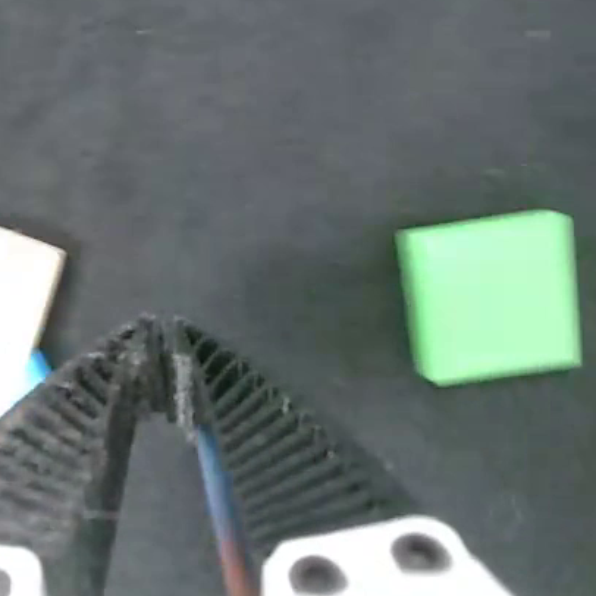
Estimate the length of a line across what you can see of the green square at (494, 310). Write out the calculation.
True size ≈ 3.7 cm
Edge pixels: (482, 218), (504, 378)
Size in pixels = √((504 - 482)² + (378 - 218)²) = 162 px
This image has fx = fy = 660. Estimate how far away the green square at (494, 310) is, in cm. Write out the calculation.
Distance from the camera = focal length · true size / size in pixels = 660 · 3.7 / 162 = 15.1 cm
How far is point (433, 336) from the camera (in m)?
0.152
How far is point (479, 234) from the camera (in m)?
0.150
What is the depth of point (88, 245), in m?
0.153
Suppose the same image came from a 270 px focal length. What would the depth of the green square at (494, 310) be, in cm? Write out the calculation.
Distance from the camera = focal length · true size / size in pixels = 270 · 3.7 / 162 = 6.2 cm
